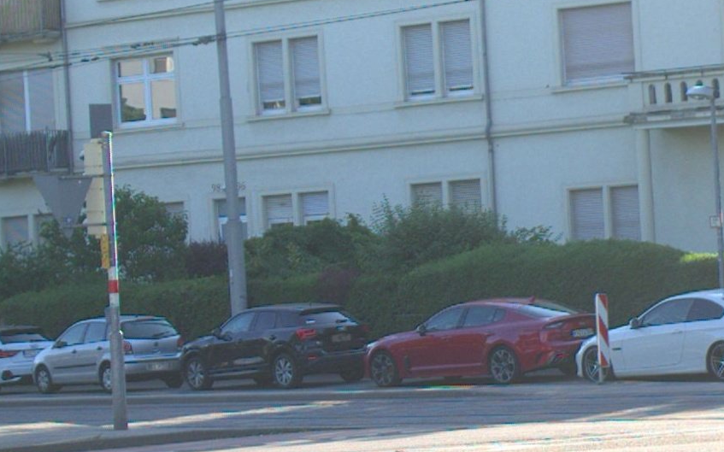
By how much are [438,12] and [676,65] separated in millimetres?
6695

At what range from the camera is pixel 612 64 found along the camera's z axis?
232ft

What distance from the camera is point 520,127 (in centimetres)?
7169

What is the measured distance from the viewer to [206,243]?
6377 centimetres

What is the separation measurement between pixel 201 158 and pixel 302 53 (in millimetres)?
4005

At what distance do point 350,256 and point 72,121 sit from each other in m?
21.8

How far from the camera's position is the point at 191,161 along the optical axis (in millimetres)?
76858

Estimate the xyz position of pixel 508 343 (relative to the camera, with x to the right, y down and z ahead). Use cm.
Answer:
(245, 197, 4901)

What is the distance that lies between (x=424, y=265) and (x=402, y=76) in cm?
1792

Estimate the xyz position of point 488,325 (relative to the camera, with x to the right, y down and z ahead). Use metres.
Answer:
(2.14, 1.67, 49.64)

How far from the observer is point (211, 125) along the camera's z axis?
7657cm

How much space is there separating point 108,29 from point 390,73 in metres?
8.82

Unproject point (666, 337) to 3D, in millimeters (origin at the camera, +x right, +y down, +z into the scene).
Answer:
(4780, 1735, 45884)

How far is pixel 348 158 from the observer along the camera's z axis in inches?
2927

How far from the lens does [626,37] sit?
70.5m

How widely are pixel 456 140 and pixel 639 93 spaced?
5.16 metres

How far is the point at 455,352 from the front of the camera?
50.0 meters

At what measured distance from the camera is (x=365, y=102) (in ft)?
243
